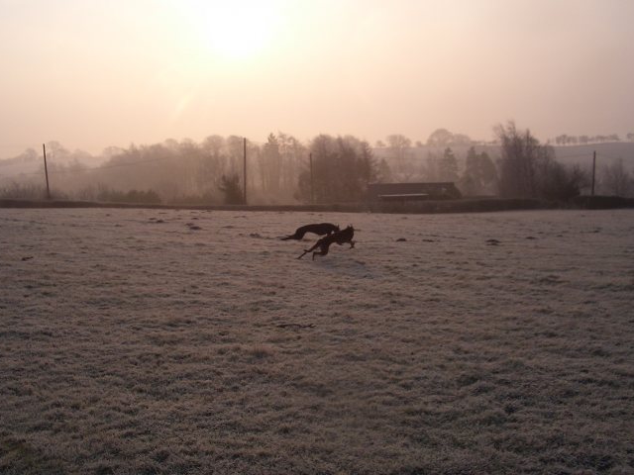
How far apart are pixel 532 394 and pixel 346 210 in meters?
25.9

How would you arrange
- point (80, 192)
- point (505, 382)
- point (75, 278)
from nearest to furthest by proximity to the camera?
point (505, 382) → point (75, 278) → point (80, 192)

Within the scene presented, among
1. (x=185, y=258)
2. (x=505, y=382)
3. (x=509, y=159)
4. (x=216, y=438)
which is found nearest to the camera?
(x=216, y=438)

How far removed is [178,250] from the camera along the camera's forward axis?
1046 cm

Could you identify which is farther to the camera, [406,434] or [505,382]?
[505,382]

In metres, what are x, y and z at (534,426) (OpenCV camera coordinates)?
(1.54, 1.34, 3.77)

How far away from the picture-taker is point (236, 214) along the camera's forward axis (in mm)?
21225

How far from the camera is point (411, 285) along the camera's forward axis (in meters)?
7.88

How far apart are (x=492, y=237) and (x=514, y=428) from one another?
37.0 ft

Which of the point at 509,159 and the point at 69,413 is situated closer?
the point at 69,413

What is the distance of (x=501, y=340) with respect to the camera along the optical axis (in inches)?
214

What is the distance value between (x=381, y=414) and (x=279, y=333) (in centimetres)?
191

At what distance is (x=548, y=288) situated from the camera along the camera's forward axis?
772 centimetres

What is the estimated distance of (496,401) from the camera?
13.6ft

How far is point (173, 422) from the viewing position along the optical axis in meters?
3.85

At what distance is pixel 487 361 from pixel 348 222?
14129 mm

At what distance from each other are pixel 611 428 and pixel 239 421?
2.62 meters

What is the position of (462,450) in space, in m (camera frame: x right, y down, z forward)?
(0.95, 1.40, 3.49)

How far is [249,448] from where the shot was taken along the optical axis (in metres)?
3.52

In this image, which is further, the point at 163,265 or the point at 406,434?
the point at 163,265

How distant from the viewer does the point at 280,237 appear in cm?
1261

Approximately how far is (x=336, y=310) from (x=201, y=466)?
3.33 meters

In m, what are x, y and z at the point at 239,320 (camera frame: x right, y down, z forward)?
(-0.89, 0.95, 6.11)
